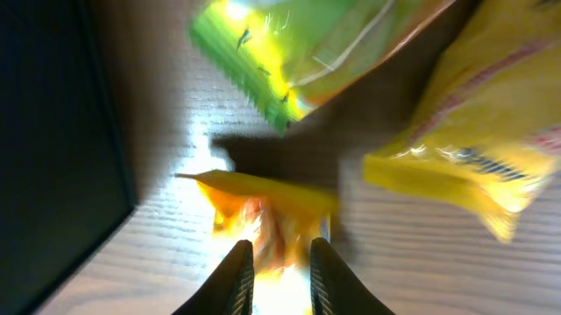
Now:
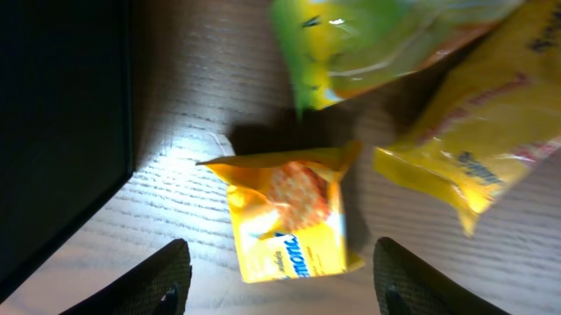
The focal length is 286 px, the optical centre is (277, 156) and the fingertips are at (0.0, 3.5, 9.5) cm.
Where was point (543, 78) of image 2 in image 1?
[551, 42]
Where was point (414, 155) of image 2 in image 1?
[407, 158]
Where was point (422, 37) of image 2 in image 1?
[382, 22]
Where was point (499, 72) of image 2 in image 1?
[498, 44]
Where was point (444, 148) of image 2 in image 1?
[441, 146]
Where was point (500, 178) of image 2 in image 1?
[521, 172]
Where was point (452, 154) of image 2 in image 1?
[452, 152]
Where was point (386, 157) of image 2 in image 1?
[376, 164]
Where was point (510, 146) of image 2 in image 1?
[521, 134]
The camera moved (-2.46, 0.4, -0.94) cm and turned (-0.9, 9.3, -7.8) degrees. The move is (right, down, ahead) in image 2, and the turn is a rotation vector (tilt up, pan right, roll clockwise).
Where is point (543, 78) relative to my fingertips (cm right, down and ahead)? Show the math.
In image 1: (551, 42)
Lens distortion: small
With the camera's turn undone = (551, 42) rotated by (0.9, -9.3, 7.8) degrees = (485, 82)
Parallax in x = 485 - 543 = -58 px
Pixels from centre = 485 - 277 = 208 px
Depth = (focal length * move right - pixels from centre * move ahead) / parallax = (286 * (-2.46) - 208 * (-0.94)) / (-58) = (-703.56 - (-195.52)) / (-58) = -508.04 / (-58) = 8.8 cm
Right of the camera = (x - centre x) * depth / focal length = (543 - 277) * 8.8 / 286 = 8.2 cm
Down from the camera = (y - centre y) * depth / focal length = (78 - 156) * 8.8 / 286 = -2.4 cm
Offset = (right, down, depth) - fingertips = (8.2, -2.4, 8.8) - (0.0, 3.5, 9.5) = (8.2, -5.9, -0.7) cm
Between the fingers? no
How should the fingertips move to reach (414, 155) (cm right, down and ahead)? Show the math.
In image 1: (407, 158)
Lens distortion: small
With the camera's turn undone = (407, 158) rotated by (0.9, -9.3, 7.8) degrees = (353, 167)
Parallax in x = 353 - 414 = -61 px
Pixels from centre = 353 - 277 = 76 px
Depth = (focal length * move right - pixels from centre * move ahead) / parallax = (286 * (-2.46) - 76 * (-0.94)) / (-61) = (-703.56 - (-71.44)) / (-61) = -632.12 / (-61) = 10.4 cm
Right of the camera = (x - centre x) * depth / focal length = (414 - 277) * 10.4 / 286 = 5.0 cm
Down from the camera = (y - centre y) * depth / focal length = (155 - 156) * 10.4 / 286 = 0.0 cm
Offset = (right, down, depth) - fingertips = (5.0, 0.0, 10.4) - (0.0, 3.5, 9.5) = (5.0, -3.5, 0.9) cm
Between the fingers? no
